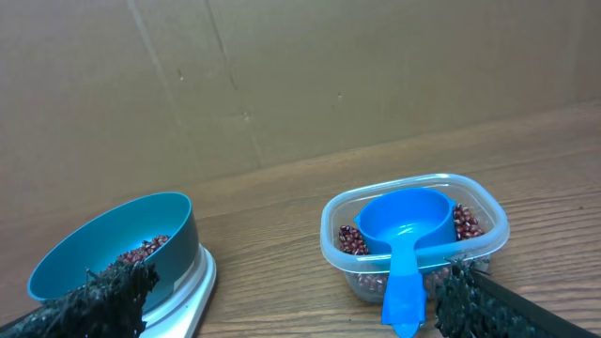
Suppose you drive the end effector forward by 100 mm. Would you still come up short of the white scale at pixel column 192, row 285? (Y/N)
Y
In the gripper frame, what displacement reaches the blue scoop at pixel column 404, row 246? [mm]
The fingertips will meet the blue scoop at pixel column 404, row 246 after a gripper-frame move of 84 mm right, 87 mm down and 123 mm forward.
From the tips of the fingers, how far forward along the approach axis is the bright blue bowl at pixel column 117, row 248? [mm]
The bright blue bowl at pixel column 117, row 248: 241 mm.
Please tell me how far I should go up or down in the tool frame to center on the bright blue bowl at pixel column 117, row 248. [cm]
It's 18.9 cm down.
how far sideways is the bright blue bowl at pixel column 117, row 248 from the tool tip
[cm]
23.6 cm left, roughly.
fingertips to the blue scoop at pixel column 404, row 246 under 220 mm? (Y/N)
Y
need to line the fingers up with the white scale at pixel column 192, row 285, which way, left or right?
Easy: left.
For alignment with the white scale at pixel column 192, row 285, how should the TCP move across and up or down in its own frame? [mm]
The gripper should go 116 mm left and 184 mm down.
